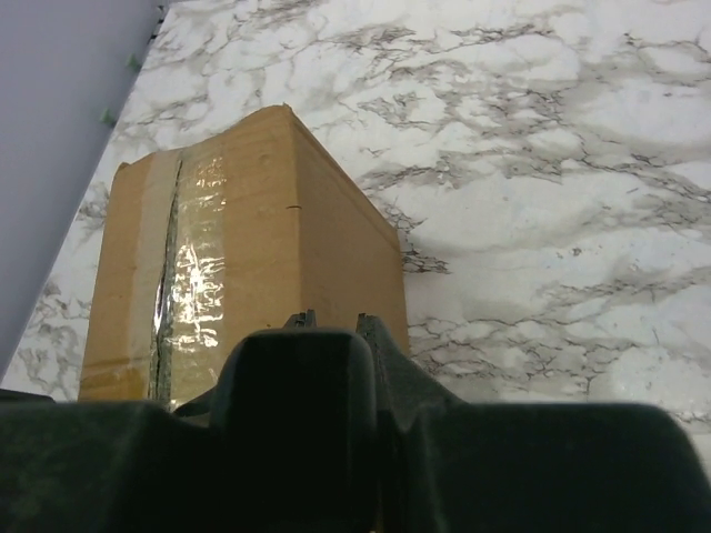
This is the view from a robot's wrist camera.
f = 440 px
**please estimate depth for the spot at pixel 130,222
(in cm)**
25.2 centimetres.

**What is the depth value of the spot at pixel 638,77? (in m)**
0.369 metres.

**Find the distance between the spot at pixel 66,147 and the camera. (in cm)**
64.9 centimetres.

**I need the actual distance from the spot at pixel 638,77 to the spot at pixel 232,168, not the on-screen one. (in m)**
0.355 metres.

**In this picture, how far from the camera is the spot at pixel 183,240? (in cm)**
22.8 centimetres.

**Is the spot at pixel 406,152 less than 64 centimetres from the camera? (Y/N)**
Y.

